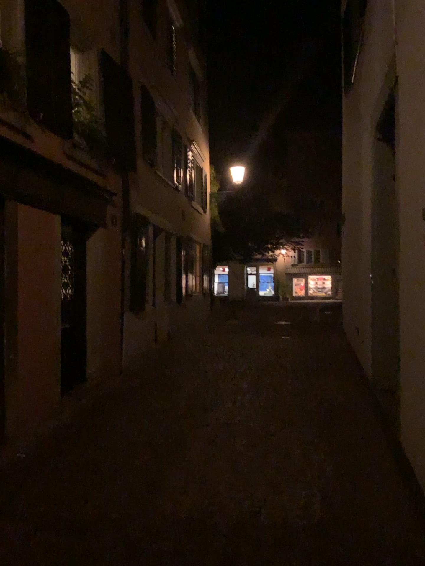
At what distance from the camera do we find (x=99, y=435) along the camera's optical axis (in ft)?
14.3

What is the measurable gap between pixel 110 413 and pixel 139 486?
1.65 meters

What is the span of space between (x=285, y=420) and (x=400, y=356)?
1579 millimetres

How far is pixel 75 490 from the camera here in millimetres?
3320

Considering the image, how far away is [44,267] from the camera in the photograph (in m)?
4.63

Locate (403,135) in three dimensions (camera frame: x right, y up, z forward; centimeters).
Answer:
(139, 103, 344)

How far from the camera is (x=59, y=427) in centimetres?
452

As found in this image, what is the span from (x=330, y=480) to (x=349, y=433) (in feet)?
3.10

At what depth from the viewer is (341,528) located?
110 inches

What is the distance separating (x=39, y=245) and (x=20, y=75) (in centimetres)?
151

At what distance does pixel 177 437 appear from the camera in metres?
4.32

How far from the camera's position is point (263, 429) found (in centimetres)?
447

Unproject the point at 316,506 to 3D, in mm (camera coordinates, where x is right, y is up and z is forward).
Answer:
(676, -1481, 3047)

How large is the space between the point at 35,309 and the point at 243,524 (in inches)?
107

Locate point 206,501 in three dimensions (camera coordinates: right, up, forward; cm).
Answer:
(-4, -151, 316)

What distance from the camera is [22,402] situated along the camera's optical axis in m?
4.23

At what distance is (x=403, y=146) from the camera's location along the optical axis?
3.43 metres
